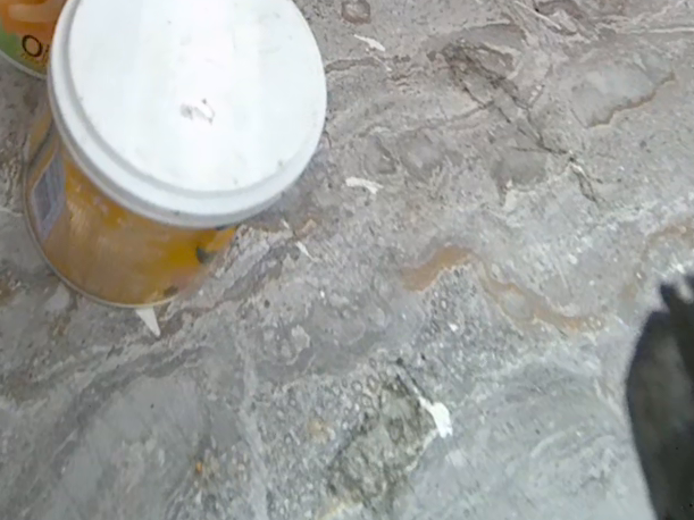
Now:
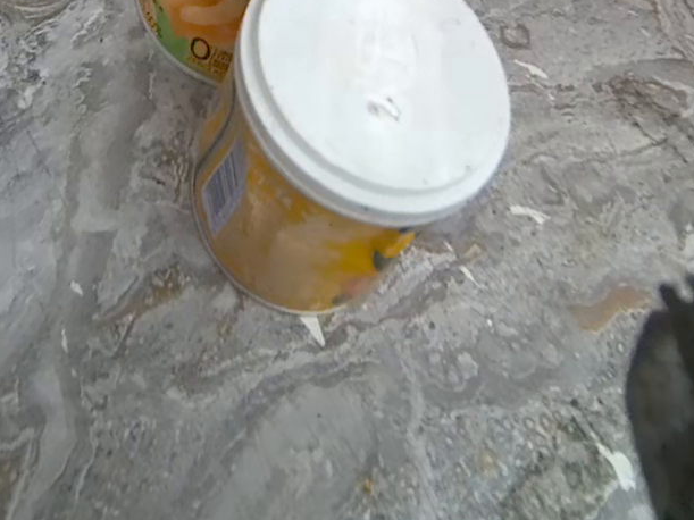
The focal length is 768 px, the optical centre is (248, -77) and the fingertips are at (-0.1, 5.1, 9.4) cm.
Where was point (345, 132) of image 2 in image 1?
[156, 139]
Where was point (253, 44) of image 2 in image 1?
[65, 54]
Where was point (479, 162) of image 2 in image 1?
[291, 157]
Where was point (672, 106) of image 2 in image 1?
[499, 69]
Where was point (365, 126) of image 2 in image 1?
[177, 131]
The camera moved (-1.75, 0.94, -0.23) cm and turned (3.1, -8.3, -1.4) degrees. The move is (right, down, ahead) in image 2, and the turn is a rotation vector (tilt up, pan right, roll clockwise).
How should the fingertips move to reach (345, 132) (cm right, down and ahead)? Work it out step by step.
Same point in image 1: (156, 139)
Lens distortion: small
Corrected for the turn = (156, 139) rotated by (-3.1, 8.3, 1.4) degrees = (261, 182)
Shift in x = 261 - 345 = -84 px
Pixels from centre = 261 - 248 = 13 px
Depth = (focal length * move right - pixels from centre * move ahead) / shift = (768 * (-1.75) - 13 * (-0.23)) / (-84) = (-1344 - (-2.99)) / (-84) = -1341.01 / (-84) = 16.0 cm
Right of the camera: about 2.0 cm
Down from the camera: about 4.1 cm
From the fingertips = (right, down, depth) - fingertips = (2.0, 4.1, 16.0) - (-0.1, 5.1, 9.4) = (2.1, -1.0, 6.6) cm
Would closing now pinch that exact spot? no
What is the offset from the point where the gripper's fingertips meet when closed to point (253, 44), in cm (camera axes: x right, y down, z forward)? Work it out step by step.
Same point in image 1: (65, 54)
Lens distortion: small
Corrected for the turn = (65, 54) rotated by (-3.1, 8.3, 1.4) degrees = (175, 90)
Shift in x = 175 - 253 = -78 px
Pixels from centre = 175 - 248 = -73 px
Depth = (focal length * move right - pixels from centre * move ahead) / shift = (768 * (-1.75) - (-73) * (-0.23)) / (-78) = (-1344 - 16.79) / (-78) = -1360.79 / (-78) = 17.4 cm
Right of the camera = (x - centre x) * depth / focal length = (253 - 248) * 17.4 / 768 = 0.1 cm
Down from the camera = (y - centre y) * depth / focal length = (44 - (-77)) * 17.4 / 768 = 2.7 cm
From the fingertips = (right, down, depth) - fingertips = (0.1, 2.7, 17.4) - (-0.1, 5.1, 9.4) = (0.2, -2.4, 8.0) cm
Would closing now pinch that exact spot? no
